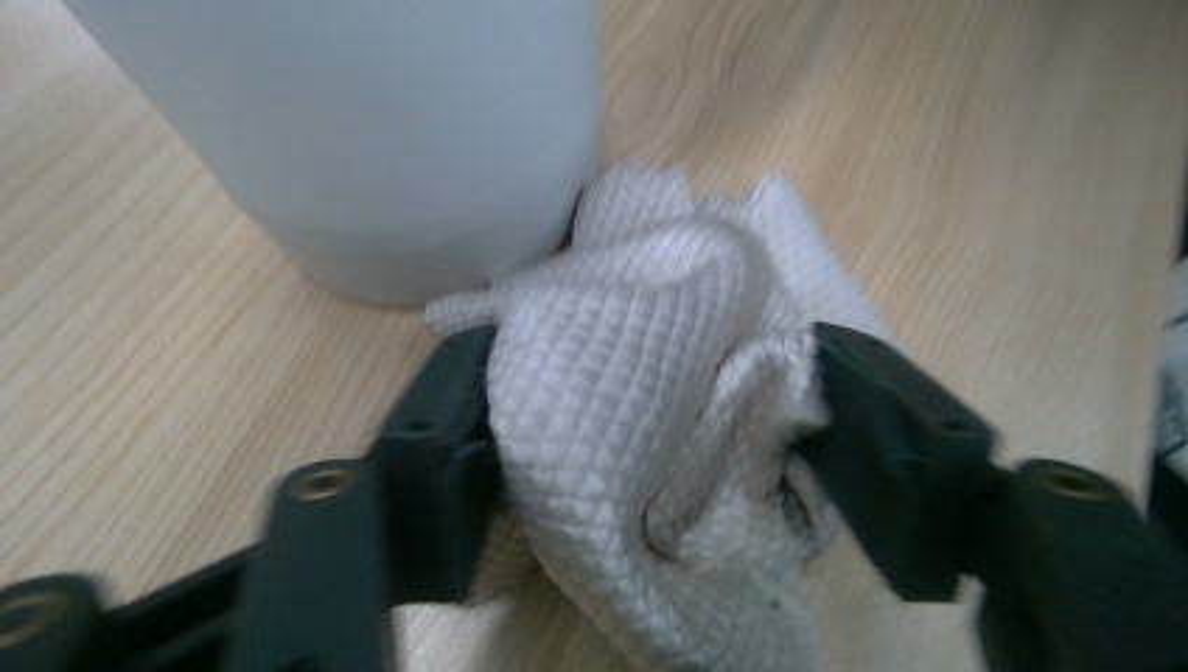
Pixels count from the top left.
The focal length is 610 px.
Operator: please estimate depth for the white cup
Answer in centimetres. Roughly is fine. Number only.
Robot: 10
